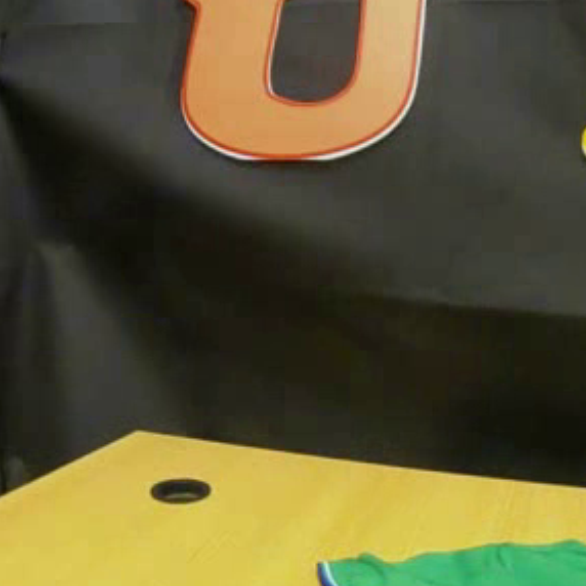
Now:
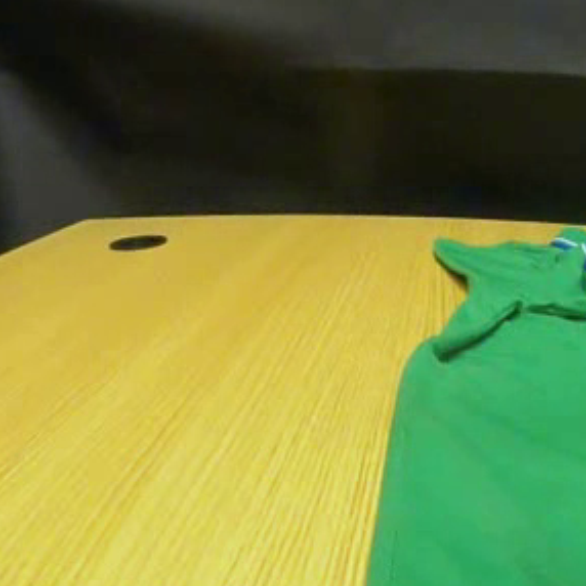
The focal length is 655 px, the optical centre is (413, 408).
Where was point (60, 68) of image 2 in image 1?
[122, 251]
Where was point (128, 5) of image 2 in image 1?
[192, 191]
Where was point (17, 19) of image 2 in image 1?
[80, 187]
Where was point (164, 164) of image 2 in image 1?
[223, 374]
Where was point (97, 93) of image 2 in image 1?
[158, 285]
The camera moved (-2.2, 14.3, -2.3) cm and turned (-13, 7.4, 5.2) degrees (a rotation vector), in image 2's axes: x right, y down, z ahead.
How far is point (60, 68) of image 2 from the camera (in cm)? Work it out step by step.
Match in image 1: (122, 251)
Lens distortion: too large to triangulate
Depth by eye ~ 59.7 cm
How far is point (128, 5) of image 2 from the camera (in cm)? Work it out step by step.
Match in image 1: (192, 191)
Lens distortion: too large to triangulate
Depth by eye ~ 54.9 cm
